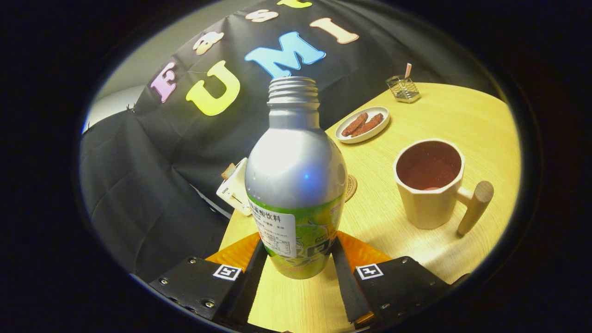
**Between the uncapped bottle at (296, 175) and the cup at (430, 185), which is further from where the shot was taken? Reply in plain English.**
Probably the cup.

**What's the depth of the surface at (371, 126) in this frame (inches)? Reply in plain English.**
16.6in.

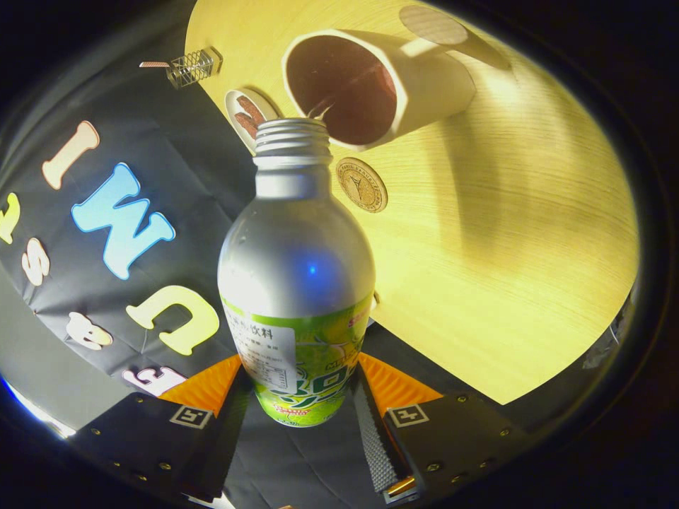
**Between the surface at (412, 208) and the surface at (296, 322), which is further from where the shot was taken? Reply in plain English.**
Probably the surface at (412, 208).

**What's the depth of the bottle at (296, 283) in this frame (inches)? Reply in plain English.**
2.8in.

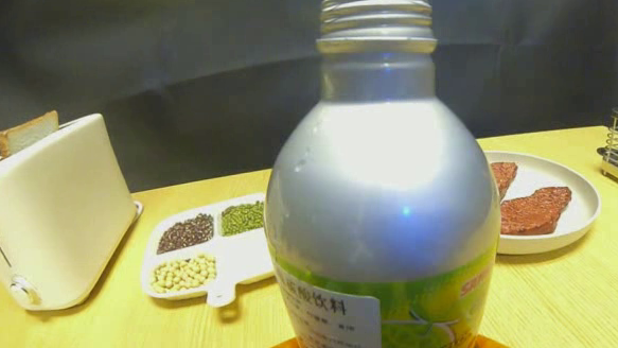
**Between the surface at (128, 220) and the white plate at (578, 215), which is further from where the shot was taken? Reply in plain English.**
Probably the surface at (128, 220).

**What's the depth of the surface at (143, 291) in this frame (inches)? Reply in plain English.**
10.9in.

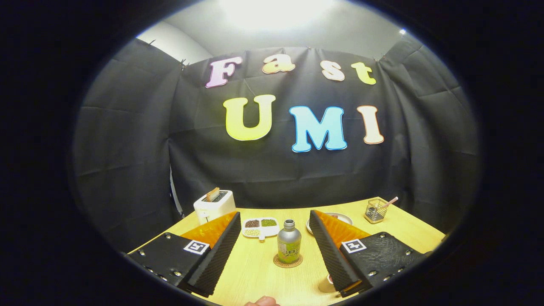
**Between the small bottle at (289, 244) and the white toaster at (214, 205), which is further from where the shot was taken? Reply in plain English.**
Probably the white toaster.

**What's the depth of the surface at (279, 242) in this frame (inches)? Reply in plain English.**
10.6in.

